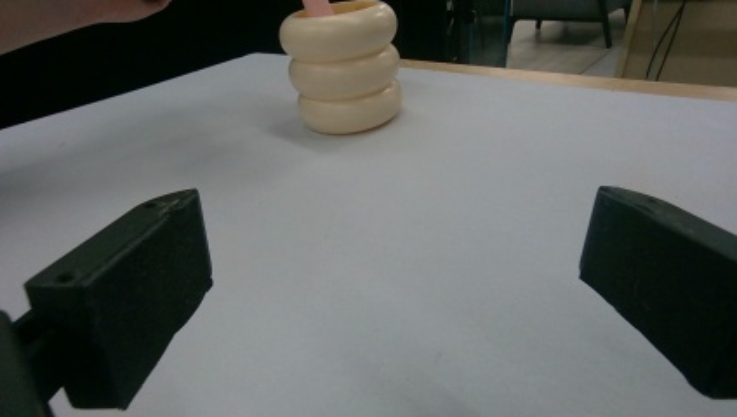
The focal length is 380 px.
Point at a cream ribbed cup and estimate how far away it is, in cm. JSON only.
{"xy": [345, 65], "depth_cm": 31.2}
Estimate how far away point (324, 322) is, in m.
0.175
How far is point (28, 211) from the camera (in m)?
0.301
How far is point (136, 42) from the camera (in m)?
0.725
